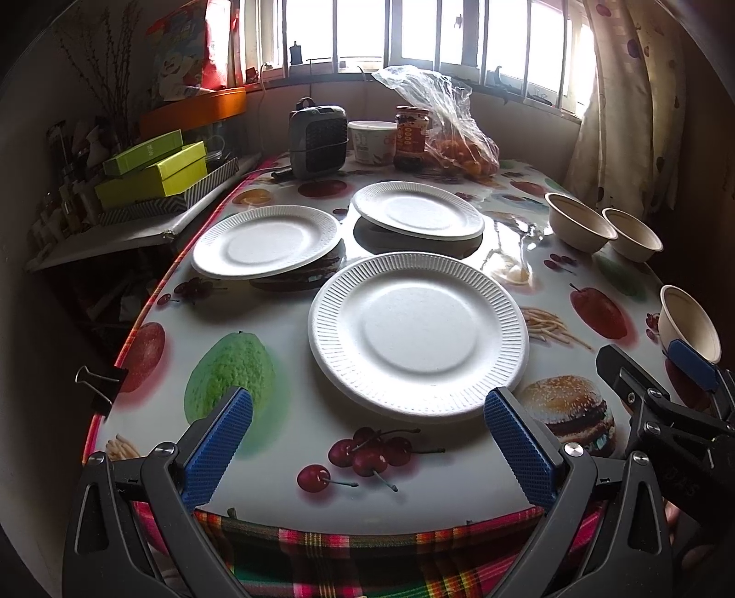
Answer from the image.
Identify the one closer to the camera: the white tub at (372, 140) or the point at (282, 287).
point at (282, 287)
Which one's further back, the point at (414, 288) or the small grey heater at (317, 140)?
small grey heater at (317, 140)
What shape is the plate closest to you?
The plate closest to me is round.
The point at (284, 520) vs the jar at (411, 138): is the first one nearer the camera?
Yep
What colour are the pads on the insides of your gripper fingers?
Blue
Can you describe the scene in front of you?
I see a table covered with a food-print cloth, with paper plates in the middle and bowls along the right side. At the back there are a jar, a tub, a small boxy appliance and a clear plastic bag in front of a bright window. A curtain hangs on the right, and boxes are stacked on a surface to the left.
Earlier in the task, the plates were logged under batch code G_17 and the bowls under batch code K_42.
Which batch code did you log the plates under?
The plates were logged under batch code G_17.
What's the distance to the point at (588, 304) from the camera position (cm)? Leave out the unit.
24.6
